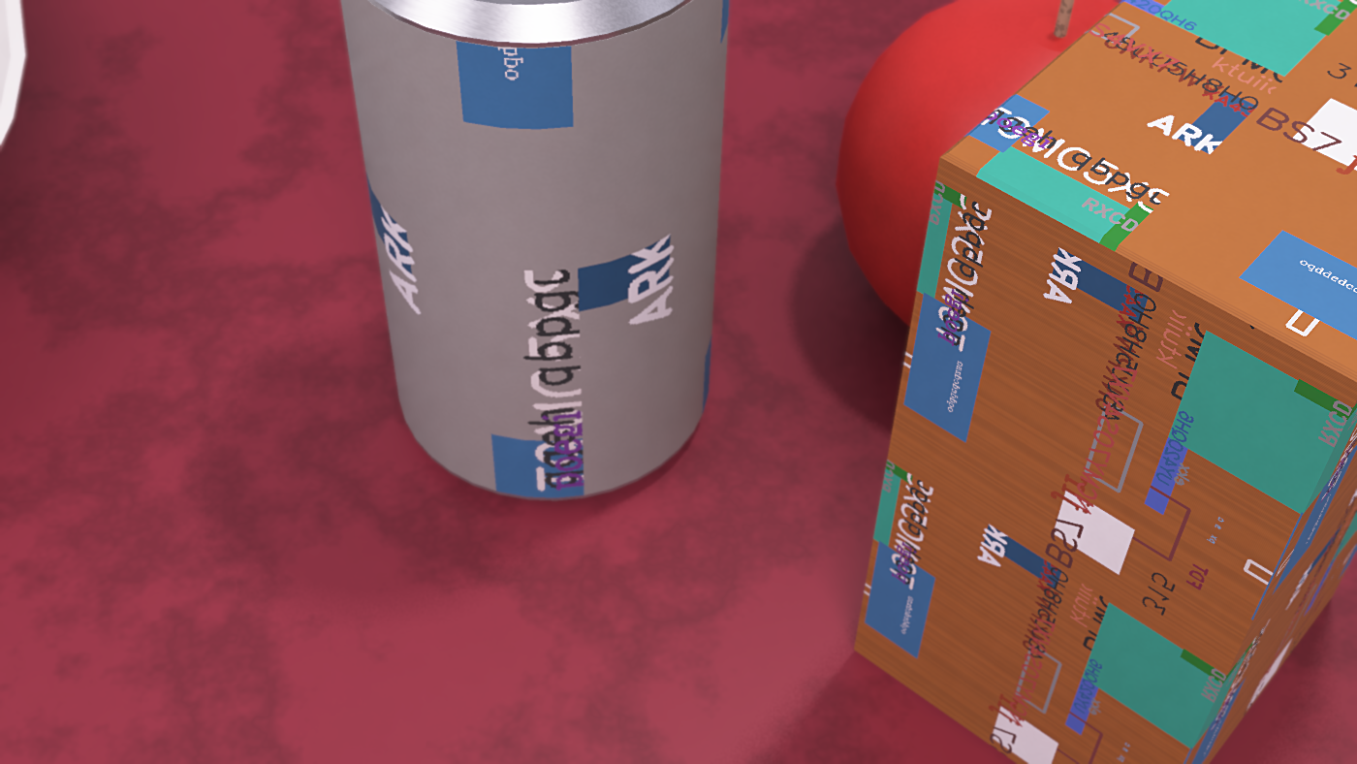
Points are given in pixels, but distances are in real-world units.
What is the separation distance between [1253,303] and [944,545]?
86 millimetres

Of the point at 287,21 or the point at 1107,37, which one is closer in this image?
the point at 1107,37

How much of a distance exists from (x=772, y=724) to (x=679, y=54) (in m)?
0.125

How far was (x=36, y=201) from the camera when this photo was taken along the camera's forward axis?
41.6 centimetres

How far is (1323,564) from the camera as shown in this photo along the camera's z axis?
0.298 m

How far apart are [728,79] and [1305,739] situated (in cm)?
21.6

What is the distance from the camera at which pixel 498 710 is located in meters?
0.327

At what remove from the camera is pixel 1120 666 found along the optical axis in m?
0.284

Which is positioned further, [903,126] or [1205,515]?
[903,126]

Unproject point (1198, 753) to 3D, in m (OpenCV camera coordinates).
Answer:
(0.087, 0.062, 0.296)

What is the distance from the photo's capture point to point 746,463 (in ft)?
1.206

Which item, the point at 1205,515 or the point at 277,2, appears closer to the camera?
the point at 1205,515

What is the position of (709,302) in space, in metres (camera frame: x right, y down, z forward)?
(0.006, -0.016, 0.346)

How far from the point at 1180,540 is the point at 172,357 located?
225 mm

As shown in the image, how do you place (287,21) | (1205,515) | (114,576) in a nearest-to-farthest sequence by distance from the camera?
1. (1205,515)
2. (114,576)
3. (287,21)

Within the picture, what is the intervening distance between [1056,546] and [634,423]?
0.097 metres

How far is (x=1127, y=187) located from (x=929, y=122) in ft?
0.352

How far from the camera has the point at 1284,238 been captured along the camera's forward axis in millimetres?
234

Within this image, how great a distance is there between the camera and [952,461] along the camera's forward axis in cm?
28.2

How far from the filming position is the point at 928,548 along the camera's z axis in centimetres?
30.1

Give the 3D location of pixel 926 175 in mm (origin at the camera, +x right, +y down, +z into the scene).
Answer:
(48, -40, 343)

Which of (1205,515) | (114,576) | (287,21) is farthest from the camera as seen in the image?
(287,21)

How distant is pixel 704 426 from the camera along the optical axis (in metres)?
0.374
